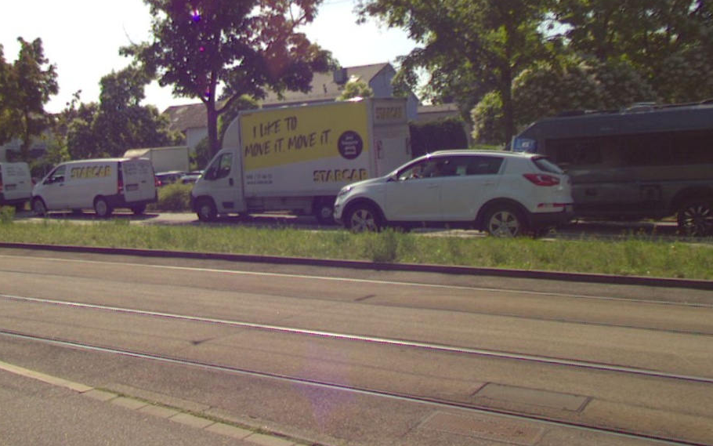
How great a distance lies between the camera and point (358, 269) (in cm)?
1130

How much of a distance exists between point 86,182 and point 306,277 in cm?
1652

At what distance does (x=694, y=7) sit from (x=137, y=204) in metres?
35.1

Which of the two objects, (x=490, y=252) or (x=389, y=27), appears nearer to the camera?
(x=490, y=252)

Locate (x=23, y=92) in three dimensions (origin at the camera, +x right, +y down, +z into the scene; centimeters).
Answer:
(-1331, -507, 2951)

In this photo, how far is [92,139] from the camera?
188ft

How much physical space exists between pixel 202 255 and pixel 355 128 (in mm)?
8200

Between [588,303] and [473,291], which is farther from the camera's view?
[473,291]

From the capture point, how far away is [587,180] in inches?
530

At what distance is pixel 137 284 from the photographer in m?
10.4

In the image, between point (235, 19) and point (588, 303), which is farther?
point (235, 19)

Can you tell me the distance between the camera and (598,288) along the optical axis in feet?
31.4

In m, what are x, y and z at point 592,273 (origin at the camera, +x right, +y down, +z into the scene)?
(2.73, 0.56, 10.04)

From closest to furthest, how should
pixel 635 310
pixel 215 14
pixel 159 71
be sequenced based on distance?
pixel 635 310
pixel 215 14
pixel 159 71

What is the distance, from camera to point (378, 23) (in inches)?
858

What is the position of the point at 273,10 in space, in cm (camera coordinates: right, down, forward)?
(-264, -654, 2438)

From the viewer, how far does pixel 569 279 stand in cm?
1001

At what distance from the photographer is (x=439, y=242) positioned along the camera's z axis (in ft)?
41.7

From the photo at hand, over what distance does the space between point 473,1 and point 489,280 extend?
10.9 m

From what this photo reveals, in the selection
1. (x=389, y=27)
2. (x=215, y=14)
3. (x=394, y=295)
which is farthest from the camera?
(x=215, y=14)

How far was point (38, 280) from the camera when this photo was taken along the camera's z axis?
10.6m

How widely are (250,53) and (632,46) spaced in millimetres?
23804

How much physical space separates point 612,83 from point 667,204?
73.8ft
